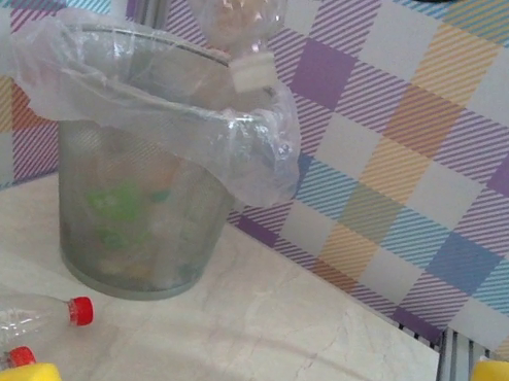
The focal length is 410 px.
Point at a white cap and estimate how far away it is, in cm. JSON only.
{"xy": [252, 70], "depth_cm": 28.9}
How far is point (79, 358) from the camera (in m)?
0.442
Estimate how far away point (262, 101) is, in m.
0.522
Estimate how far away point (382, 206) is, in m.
0.695
